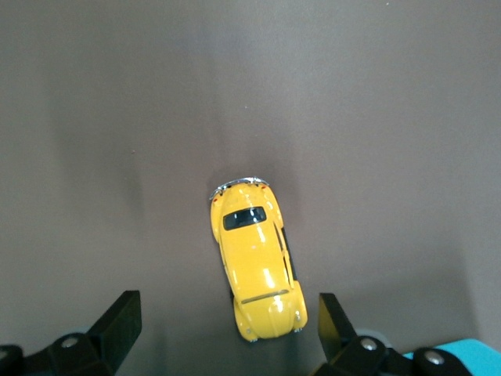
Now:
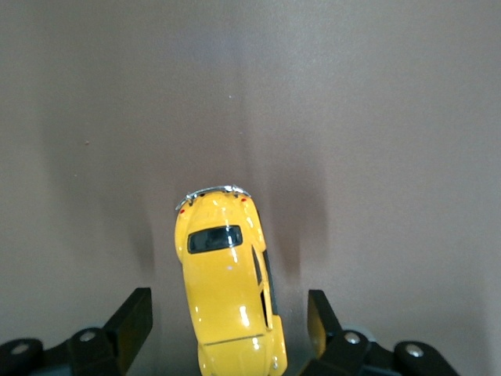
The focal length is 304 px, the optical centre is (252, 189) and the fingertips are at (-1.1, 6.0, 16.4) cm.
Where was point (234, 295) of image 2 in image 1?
[262, 260]
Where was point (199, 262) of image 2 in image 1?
[232, 236]
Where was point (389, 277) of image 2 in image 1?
[384, 244]
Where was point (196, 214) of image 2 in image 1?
[227, 201]
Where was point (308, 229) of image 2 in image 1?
[316, 208]
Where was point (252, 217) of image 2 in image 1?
[271, 201]
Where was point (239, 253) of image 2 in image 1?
[263, 227]
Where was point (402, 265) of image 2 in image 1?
[394, 233]
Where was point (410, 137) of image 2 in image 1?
[392, 129]
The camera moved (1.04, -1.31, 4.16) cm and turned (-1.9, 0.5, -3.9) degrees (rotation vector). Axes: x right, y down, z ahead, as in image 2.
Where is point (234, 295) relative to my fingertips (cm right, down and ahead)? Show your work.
Same point in image 1: (262, 260)
Lens distortion: small
Without the rotation = (262, 260) rotated by (1.9, -0.5, 3.9) degrees = (255, 250)
Shift in y = 250 - 295 = -45 px
Pixels from centre = 250 - 189 = 61 px
Depth = (focal length * move down - pixels from centre * move ahead) / shift = (304 * (-1.31) - 61 * 4.16) / (-45) = (-398.24 - 253.76) / (-45) = -652 / (-45) = 14.5 cm
Right of the camera = (x - centre x) * depth / focal length = (234 - 252) * 14.5 / 304 = -0.9 cm
Down from the camera = (y - centre y) * depth / focal length = (295 - 189) * 14.5 / 304 = 5.1 cm
Offset = (right, down, depth) - fingertips = (-0.9, 5.1, 14.5) - (-1.1, 6.0, 16.4) = (0.2, -0.9, -1.9) cm
Between the fingers? maybe
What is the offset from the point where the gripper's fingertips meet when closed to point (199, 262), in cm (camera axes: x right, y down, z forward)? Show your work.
Same point in image 1: (232, 236)
Lens distortion: small
Without the rotation = (232, 236) rotated by (1.9, -0.5, 3.9) degrees = (227, 224)
Shift in y = 224 - 262 = -38 px
Pixels from centre = 224 - 189 = 35 px
Depth = (focal length * move down - pixels from centre * move ahead) / shift = (304 * (-1.31) - 35 * 4.16) / (-38) = (-398.24 - 145.6) / (-38) = -543.84 / (-38) = 14.3 cm
Right of the camera = (x - centre x) * depth / focal length = (199 - 252) * 14.3 / 304 = -2.5 cm
Down from the camera = (y - centre y) * depth / focal length = (262 - 189) * 14.3 / 304 = 3.4 cm
Offset = (right, down, depth) - fingertips = (-2.5, 3.4, 14.3) - (-1.1, 6.0, 16.4) = (-1.4, -2.6, -2.1) cm
Between the fingers? no
